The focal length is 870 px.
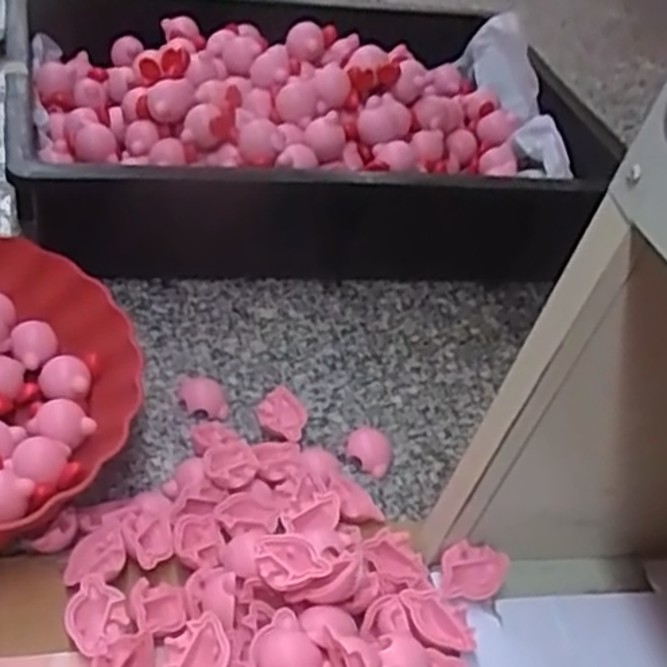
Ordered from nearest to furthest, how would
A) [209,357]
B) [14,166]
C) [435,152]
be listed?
[14,166]
[209,357]
[435,152]

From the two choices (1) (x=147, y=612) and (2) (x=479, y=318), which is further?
(2) (x=479, y=318)

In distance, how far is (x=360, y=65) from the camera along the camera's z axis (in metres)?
0.654

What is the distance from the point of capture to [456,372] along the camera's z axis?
591 mm

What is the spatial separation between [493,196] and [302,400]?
0.634 ft

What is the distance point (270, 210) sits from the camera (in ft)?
1.843

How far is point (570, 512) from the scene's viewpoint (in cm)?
43.9

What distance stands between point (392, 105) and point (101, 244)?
9.19 inches

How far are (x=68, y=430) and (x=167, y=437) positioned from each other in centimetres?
6.4

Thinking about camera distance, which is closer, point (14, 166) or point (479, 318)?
point (14, 166)

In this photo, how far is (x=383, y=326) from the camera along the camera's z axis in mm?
612

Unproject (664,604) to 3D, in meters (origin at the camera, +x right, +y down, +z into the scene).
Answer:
(0.162, 0.135, 0.452)

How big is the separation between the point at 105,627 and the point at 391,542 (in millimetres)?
151

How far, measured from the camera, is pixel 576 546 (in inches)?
18.07

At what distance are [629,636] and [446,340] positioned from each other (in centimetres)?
24.0

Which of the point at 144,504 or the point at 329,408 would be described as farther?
the point at 329,408

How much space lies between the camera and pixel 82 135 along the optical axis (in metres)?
0.589

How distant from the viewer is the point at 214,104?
23.91 inches

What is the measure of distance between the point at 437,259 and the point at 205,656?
1.206ft

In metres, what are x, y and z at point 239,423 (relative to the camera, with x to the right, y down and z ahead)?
(-0.056, 0.054, 0.510)

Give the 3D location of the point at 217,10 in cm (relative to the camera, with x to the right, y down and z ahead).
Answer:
(-10.0, -27.0, 74.6)

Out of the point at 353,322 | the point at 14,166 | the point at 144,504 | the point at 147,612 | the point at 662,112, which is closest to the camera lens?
the point at 662,112

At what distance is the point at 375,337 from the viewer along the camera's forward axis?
60.0 cm
